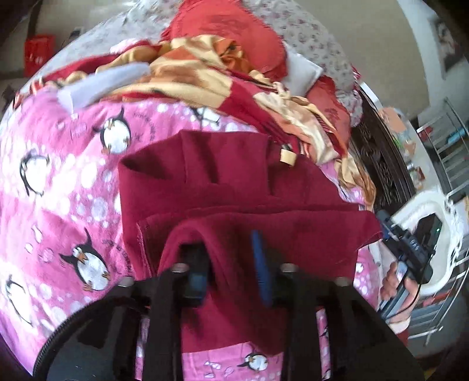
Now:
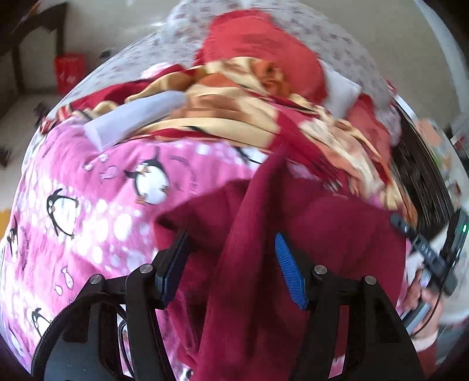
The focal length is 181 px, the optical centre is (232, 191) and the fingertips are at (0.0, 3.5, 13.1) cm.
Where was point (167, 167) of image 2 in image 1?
[131, 122]
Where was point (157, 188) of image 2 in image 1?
[121, 139]
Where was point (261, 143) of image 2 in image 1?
[215, 105]
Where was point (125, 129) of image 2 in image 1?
[94, 94]
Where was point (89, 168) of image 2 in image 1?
[61, 127]
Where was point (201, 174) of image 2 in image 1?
[159, 128]
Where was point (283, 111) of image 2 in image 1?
[238, 82]
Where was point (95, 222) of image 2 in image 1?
[64, 175]
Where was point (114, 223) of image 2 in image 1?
[81, 174]
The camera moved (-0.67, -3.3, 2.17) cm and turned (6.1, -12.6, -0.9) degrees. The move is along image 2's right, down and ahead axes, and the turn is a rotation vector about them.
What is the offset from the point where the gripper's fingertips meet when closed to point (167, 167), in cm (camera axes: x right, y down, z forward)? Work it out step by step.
In image 1: (131, 122)
Lens distortion: too large to triangulate
Estimated depth ≈ 16.3 cm
Right of the camera ≈ -6.1 cm
Down from the camera ≈ -2.3 cm
Offset = (right, down, depth) − fingertips = (-6.1, -2.3, 16.3) − (0.0, 3.5, 13.1) = (-6.1, -5.8, 3.2) cm
Between the fingers? no
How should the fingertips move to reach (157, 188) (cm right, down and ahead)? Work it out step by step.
In image 1: (121, 139)
Lens distortion: too large to triangulate
Estimated depth ≈ 15.5 cm
Right of the camera ≈ -6.8 cm
Down from the camera ≈ -0.3 cm
Offset = (right, down, depth) − fingertips = (-6.8, -0.3, 15.5) − (0.0, 3.5, 13.1) = (-6.8, -3.8, 2.4) cm
Between the fingers? no
